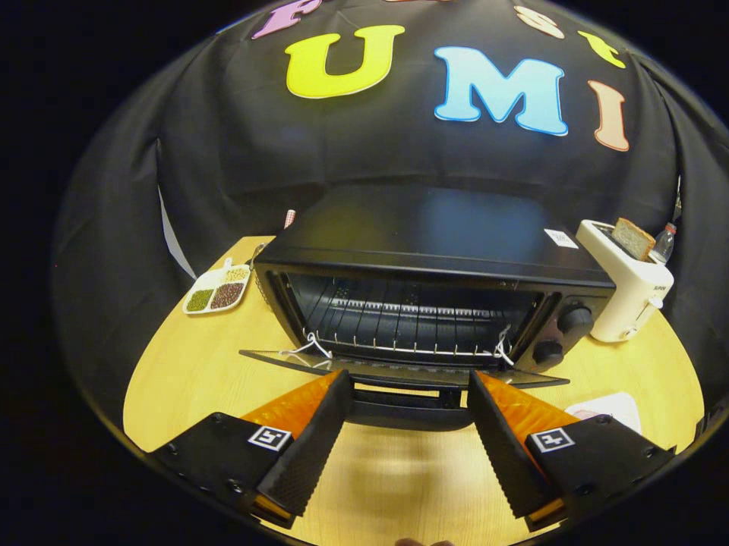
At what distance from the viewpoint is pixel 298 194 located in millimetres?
647

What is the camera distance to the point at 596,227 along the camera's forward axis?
0.310 metres

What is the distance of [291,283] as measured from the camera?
0.229 metres

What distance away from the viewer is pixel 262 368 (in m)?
0.311

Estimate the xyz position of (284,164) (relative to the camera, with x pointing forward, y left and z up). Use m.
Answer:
(0.593, 0.241, 0.341)

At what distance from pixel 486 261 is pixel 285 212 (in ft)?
2.108

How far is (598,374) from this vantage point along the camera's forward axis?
205mm

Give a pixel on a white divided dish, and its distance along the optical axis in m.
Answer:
(217, 290), 0.474 m

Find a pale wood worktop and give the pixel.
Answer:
(197, 372)

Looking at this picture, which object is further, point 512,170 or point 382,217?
point 512,170

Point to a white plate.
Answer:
(611, 405)

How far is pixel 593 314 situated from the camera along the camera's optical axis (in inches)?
6.20

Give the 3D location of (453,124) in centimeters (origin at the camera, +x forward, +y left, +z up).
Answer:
(45.8, -19.0, 41.9)

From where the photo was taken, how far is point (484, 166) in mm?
510

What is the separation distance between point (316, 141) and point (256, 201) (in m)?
0.276

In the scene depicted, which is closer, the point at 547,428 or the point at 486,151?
the point at 547,428

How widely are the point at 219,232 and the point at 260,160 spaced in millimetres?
331

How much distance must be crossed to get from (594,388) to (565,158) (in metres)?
0.649

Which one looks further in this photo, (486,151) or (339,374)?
(486,151)

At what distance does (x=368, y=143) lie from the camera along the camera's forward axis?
534 millimetres

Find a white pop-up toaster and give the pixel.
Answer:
[626, 284]

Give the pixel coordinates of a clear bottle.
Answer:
[664, 243]
